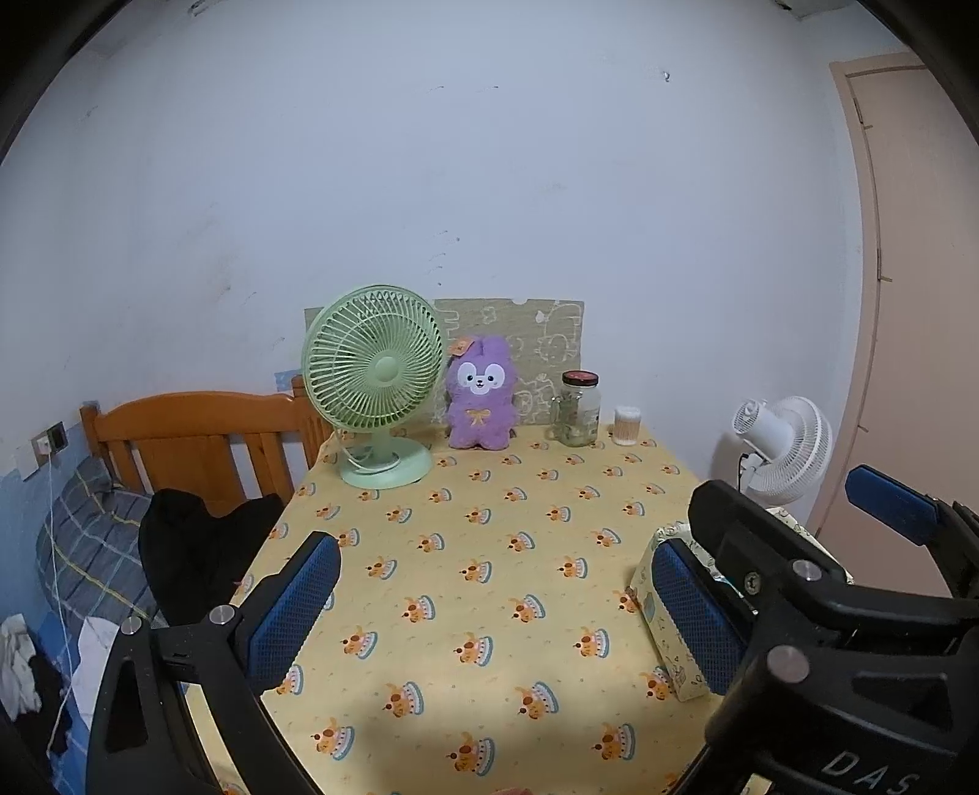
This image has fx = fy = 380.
With the gripper opened to 6 cm, will the purple plush toy fit between the fingers?
No
Using depth, how far is the small cup seen at <627, 415> from the purple plush toy seen at <481, 379>?
About 30.1 cm
Next: overall length of the purple plush toy.
About 21.8 cm
Tell me which of the green desk fan and the purple plush toy sits nearer to the lens.
The green desk fan
How far from the camera would you say the wooden headboard is?
About 73.0 cm
